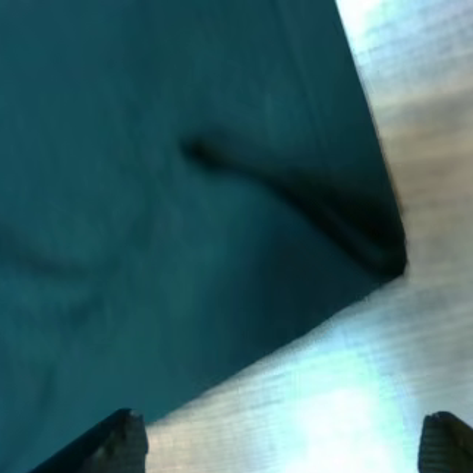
remaining fingertip advance to the black cloth @ (62, 277): 10 centimeters.
the black cloth @ (62, 277) offset from gripper (L/R): 9 centimeters to the left.
